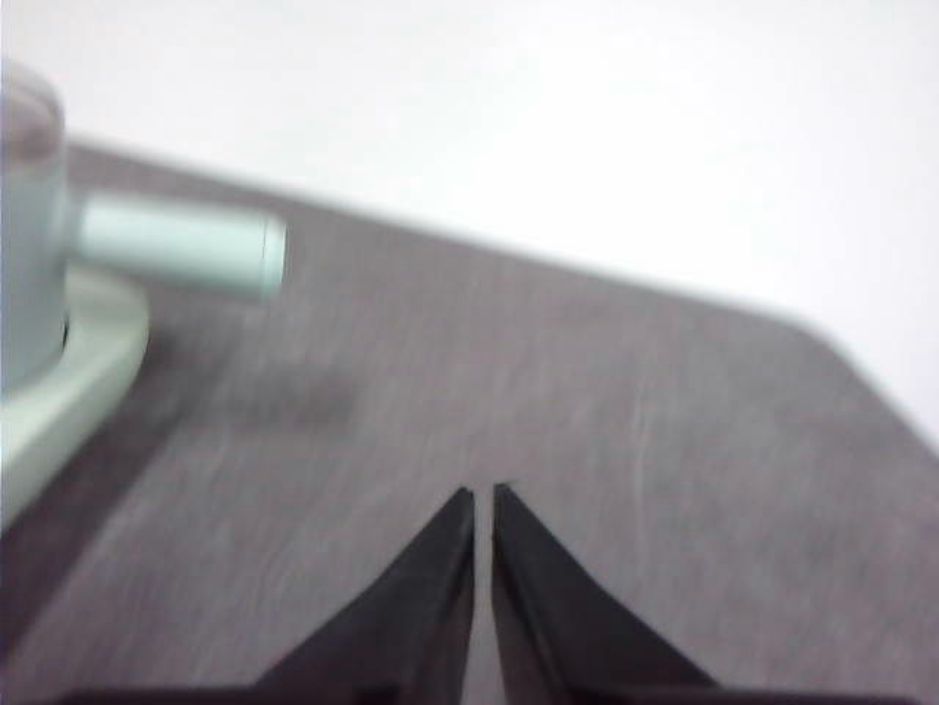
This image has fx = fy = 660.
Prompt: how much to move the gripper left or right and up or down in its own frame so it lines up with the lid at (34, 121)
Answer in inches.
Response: Go 6.9 in left and 2.4 in up.

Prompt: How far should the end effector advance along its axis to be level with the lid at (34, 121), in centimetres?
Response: About 16.8 cm, forward only.

